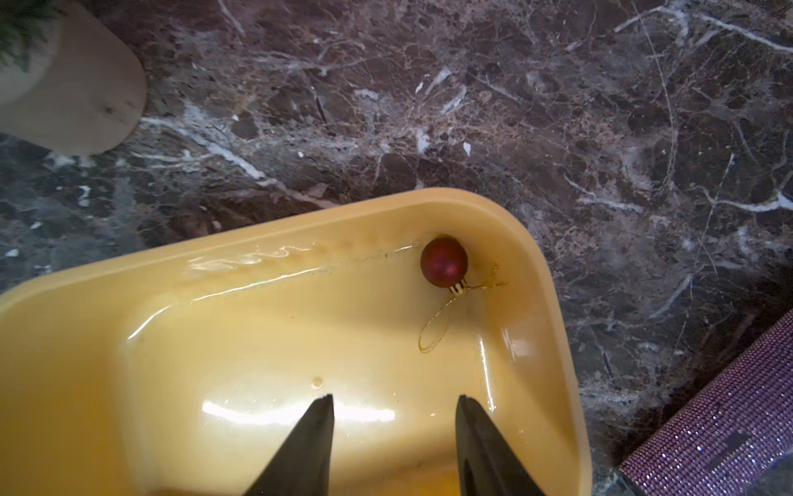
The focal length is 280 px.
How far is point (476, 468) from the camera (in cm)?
7.6
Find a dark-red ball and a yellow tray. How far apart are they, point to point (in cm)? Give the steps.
Dark-red ball: at (444, 257), depth ≈ 15.7 cm
Yellow tray: at (172, 352), depth ≈ 16.3 cm
Offset in the image plane ≈ 16.8 cm
Depth offset = 16.3 - 15.7 = 0.6 cm
Distance = √(offset in the image plane² + depth offset²) = √(16.8² + 0.6²) = 16.8 cm
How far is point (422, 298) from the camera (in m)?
0.17
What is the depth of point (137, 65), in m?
0.17
